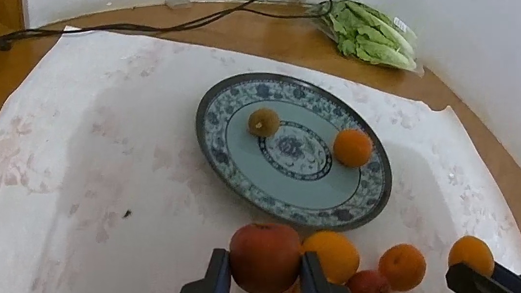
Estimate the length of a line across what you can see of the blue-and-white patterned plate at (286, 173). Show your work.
Actual span ≈ 17.3 cm
Opposite edges: (200, 102), (388, 198)
Apparent span = sqrt((388 - 200)^2 + (198 - 102)^2) = 211 px
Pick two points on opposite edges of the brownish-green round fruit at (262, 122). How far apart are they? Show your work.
Actual span ≈ 2.6 cm
Opposite edges: (248, 122), (279, 122)
Apparent span = 279 - 248 = 31 px
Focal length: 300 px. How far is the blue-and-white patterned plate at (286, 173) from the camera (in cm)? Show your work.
Distance = focal length * actual span / apparent span = 300 * 17.3 / 211 = 24.6 cm
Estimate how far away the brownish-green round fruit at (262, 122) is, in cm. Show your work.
Distance = focal length * actual span / apparent span = 300 * 2.6 / 31 = 25.2 cm
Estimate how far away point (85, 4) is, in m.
0.311
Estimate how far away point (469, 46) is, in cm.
49.9
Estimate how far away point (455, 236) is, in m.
0.260
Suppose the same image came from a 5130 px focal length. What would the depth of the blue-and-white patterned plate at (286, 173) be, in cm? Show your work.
Distance = focal length * actual span / apparent span = 5130 * 17.3 / 211 = 420.6 cm
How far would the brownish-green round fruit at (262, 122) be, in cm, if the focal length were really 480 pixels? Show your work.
Distance = focal length * actual span / apparent span = 480 * 2.6 / 31 = 40.3 cm
